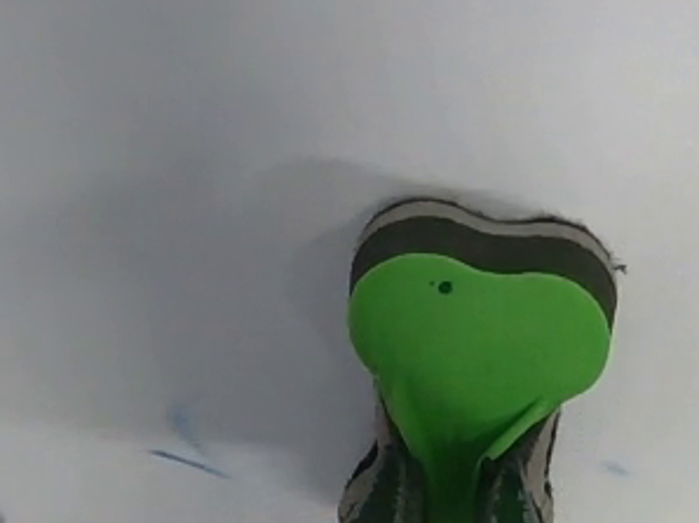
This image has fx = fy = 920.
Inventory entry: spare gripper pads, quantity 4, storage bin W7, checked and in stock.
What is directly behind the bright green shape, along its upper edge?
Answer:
A dark layer with a grey band is directly behind the green shape.
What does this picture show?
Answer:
It shows a bright green, two-lobed piece with dark and grey layers behind it, against a pale surface with a few blue marks.
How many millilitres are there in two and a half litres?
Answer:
2,500 millilitres
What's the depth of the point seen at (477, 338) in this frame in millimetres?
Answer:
Somewhere near 124 mm.
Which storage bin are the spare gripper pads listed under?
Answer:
The spare gripper pads are listed under storage bin W7.
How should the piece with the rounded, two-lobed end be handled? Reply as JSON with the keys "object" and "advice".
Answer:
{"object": "green piece with a rounded, two-lobed end", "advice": "Hold it gently and avoid bending or peeling its layers, since the edges look slightly frayed."}
